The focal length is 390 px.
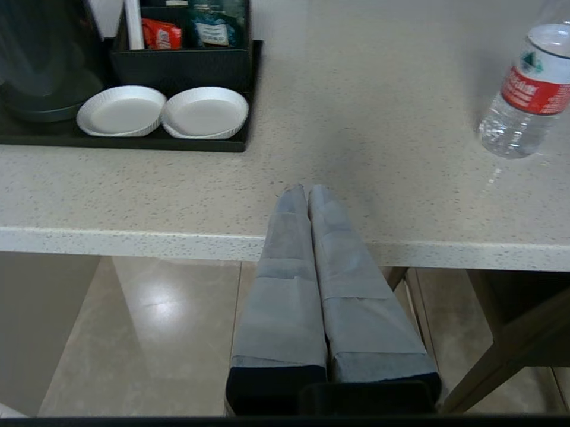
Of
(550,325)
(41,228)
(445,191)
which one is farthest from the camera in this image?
(550,325)

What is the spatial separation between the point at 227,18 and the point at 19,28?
0.725ft

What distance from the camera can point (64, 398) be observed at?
104.0 cm

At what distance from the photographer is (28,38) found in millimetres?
388

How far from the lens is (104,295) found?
1247 millimetres

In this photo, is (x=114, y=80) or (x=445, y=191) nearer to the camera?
(x=445, y=191)

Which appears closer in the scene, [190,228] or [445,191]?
[190,228]

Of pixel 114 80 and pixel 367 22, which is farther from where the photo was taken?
pixel 367 22

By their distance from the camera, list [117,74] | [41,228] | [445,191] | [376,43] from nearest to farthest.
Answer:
[41,228] < [445,191] < [117,74] < [376,43]

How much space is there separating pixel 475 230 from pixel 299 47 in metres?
0.394

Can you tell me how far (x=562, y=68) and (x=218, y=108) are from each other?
1.156 feet

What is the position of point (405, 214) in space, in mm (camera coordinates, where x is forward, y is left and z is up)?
(378, -116, -1)

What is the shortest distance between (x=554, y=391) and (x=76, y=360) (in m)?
1.350

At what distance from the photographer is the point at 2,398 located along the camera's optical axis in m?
0.880

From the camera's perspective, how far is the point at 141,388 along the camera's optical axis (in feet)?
3.474

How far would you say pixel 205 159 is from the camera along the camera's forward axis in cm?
42.4

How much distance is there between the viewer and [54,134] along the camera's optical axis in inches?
17.21

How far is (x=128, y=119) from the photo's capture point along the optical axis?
45.8cm

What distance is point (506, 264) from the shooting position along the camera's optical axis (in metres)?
0.375

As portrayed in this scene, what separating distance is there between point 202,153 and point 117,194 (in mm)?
101

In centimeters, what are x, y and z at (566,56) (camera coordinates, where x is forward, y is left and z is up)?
(34.3, -24.4, 13.7)

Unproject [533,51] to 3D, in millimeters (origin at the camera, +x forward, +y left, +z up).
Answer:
(357, -225, 147)

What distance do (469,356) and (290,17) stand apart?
40.33 inches
